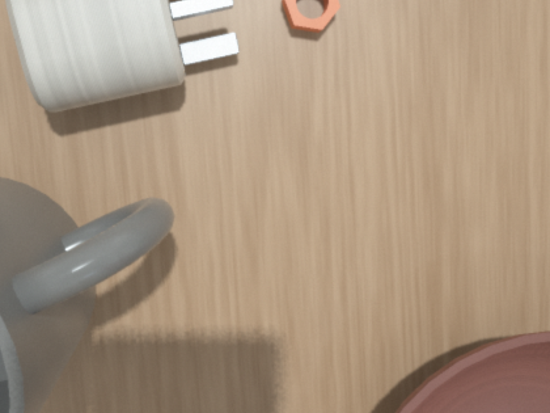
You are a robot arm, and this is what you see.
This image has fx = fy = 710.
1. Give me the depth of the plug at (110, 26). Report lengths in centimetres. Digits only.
19.9
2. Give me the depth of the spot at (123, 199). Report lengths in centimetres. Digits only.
24.0
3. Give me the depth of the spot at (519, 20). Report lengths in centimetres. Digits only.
24.5
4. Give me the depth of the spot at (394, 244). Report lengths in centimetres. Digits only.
25.1
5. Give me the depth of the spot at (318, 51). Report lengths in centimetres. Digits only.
24.0
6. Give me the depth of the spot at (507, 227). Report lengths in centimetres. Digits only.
25.5
